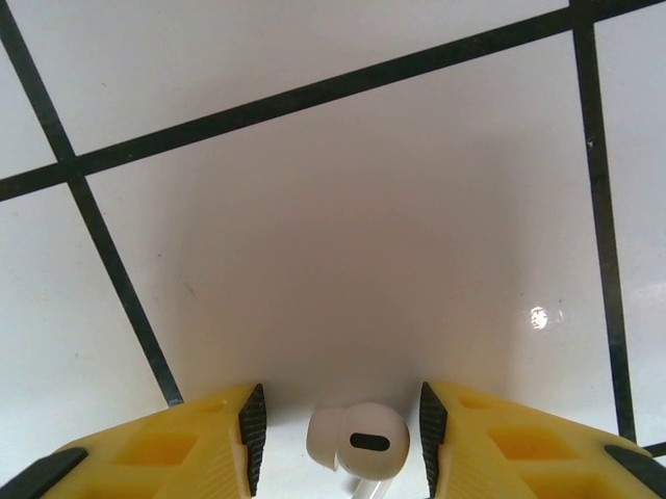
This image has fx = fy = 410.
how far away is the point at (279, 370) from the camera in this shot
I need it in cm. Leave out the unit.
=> 9.2
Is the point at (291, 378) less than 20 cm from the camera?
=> yep
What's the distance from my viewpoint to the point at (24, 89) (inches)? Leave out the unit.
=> 3.0
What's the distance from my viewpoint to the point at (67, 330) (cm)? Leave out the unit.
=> 8.9
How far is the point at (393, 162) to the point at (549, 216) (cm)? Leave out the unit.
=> 3.4
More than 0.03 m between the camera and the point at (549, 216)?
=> yep
